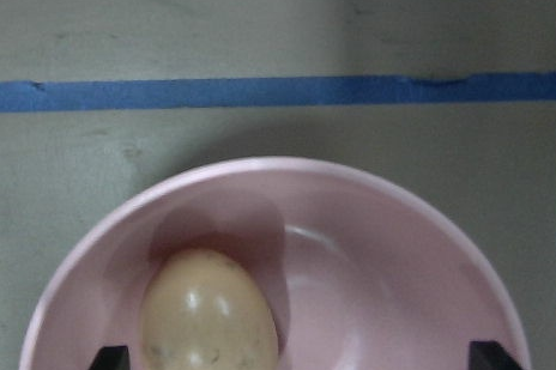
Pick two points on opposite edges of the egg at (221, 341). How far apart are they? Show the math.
Physical size ≈ 4.1 cm
Edge pixels: (141, 341), (277, 341)
Size in the image = 277 - 141 = 136 px
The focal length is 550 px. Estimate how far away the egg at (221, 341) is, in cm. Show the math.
Distance from the camera = focal length × physical size / size in the image = 550 × 4.1 / 136 = 16.6 cm
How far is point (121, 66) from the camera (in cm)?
18.8
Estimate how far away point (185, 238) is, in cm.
18.2
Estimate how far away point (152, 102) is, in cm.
18.9
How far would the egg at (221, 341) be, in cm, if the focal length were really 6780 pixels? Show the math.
Distance from the camera = focal length × physical size / size in the image = 6780 × 4.1 / 136 = 204.4 cm
